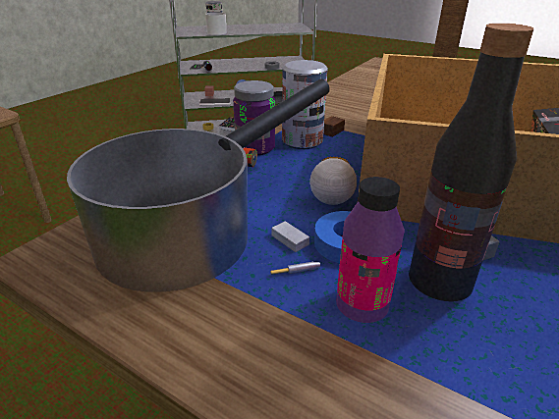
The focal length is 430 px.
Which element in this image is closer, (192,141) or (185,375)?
(185,375)

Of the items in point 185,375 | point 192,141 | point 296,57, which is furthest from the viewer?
point 296,57

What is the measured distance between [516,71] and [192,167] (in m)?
0.347

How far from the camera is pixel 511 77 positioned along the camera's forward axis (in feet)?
0.975

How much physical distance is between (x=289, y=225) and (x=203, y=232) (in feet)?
0.399

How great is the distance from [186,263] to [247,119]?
0.286 metres

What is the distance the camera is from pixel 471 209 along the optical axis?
339 mm

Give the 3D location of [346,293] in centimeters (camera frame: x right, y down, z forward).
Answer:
(5.7, 7.2, 36.6)

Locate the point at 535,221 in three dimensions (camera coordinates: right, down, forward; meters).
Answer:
(0.275, 0.013, 0.461)

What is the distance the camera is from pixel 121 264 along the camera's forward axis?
1.274ft

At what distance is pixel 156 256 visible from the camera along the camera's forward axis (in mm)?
378

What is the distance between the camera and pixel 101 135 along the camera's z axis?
98.68 inches

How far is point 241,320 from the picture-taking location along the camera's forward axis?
37.4 cm

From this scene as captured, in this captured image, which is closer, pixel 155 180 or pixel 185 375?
pixel 185 375

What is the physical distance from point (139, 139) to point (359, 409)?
35.5 centimetres

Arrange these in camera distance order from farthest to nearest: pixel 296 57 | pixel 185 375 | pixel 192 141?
pixel 296 57 > pixel 192 141 > pixel 185 375

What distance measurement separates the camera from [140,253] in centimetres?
37.5

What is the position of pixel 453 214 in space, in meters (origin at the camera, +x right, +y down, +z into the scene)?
(0.141, 0.004, 0.347)

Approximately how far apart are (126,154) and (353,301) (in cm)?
29.7

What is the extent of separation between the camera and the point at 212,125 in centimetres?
216.5

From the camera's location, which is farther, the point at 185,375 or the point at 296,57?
the point at 296,57

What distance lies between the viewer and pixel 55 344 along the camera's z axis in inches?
48.86

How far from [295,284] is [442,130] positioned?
0.216m
